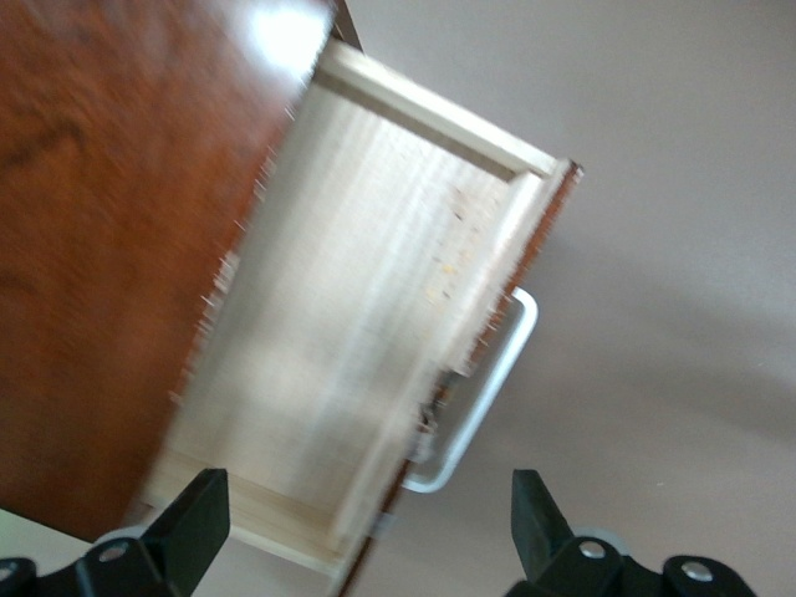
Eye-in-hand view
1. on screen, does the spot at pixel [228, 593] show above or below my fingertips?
Below
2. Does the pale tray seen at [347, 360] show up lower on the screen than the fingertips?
No
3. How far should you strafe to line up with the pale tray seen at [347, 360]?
Left: 1.2 inches
